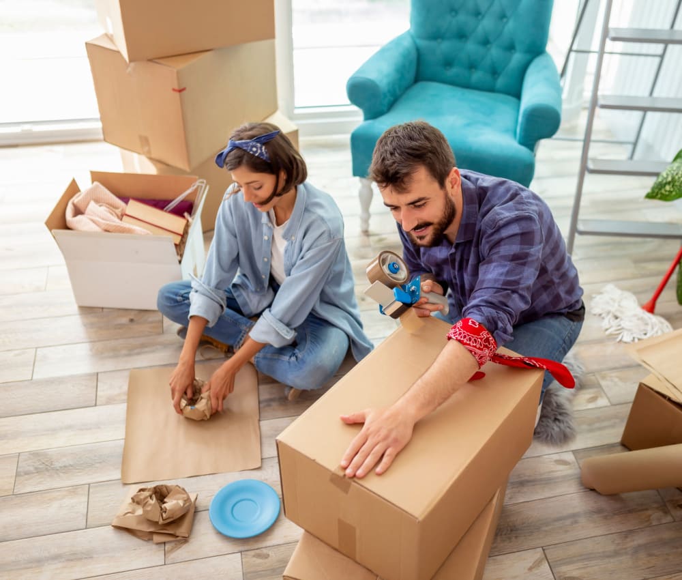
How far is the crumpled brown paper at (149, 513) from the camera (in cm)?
170.1
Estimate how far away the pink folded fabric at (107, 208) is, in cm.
227.3
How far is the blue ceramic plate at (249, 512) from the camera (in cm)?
176.1
